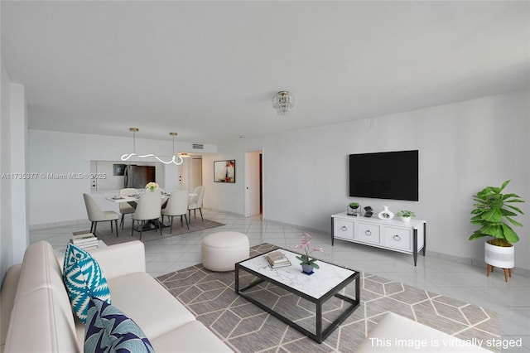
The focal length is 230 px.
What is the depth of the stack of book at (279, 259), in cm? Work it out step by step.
Endpoints: (266, 259), (288, 259)
True span: about 23.0 cm
Apparent span = 288 - 266 = 22 px
Distance = focal length * true span / apparent span = 230 * 23.0 / 22 = 240.5 cm
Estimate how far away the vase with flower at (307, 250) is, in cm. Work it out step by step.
Endpoints: (308, 234), (308, 275)
True span: about 39.2 cm
Apparent span = 275 - 234 = 41 px
Distance = focal length * true span / apparent span = 230 * 39.2 / 41 = 219.9 cm
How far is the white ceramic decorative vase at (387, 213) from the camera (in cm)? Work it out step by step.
Endpoints: (377, 214), (394, 214)
True span: about 26.4 cm
Apparent span = 394 - 377 = 17 px
Distance = focal length * true span / apparent span = 230 * 26.4 / 17 = 357.2 cm
